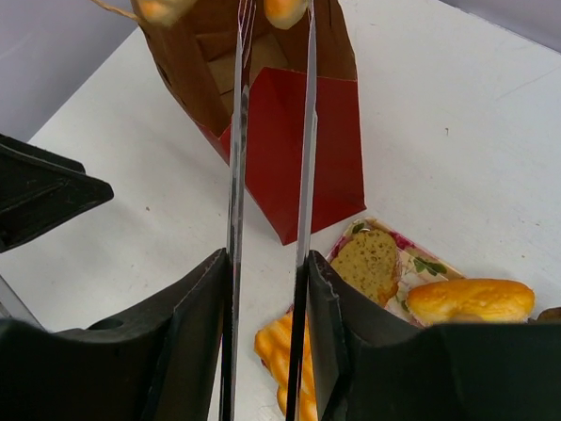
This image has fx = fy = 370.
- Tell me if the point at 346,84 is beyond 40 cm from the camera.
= No.
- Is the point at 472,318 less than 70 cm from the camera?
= Yes.
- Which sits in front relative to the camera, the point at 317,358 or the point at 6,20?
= point at 317,358
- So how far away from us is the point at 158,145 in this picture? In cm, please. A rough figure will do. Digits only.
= 54
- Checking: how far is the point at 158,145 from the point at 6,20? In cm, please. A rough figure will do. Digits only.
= 27
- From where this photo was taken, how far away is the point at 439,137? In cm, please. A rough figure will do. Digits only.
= 47
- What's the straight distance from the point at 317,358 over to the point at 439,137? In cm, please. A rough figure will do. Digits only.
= 44
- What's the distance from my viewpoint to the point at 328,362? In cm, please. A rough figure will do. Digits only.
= 8
